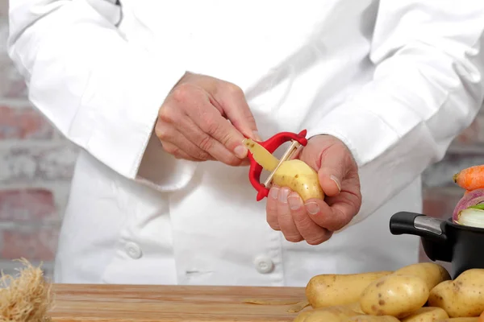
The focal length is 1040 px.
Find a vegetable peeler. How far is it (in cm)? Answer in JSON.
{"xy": [271, 149], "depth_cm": 117.0}
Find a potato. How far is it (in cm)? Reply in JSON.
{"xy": [339, 288], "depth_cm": 108.8}
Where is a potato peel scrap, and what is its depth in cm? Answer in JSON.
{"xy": [271, 302], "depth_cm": 118.1}
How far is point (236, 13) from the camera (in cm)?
132.8
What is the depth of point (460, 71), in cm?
132.3
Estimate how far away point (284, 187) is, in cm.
112.3
